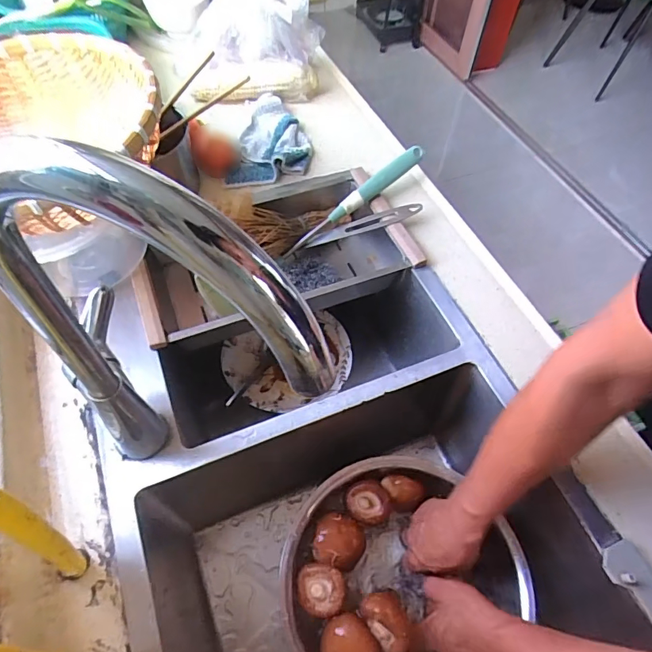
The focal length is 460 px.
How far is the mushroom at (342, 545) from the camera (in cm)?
54.4
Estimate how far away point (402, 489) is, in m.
0.56
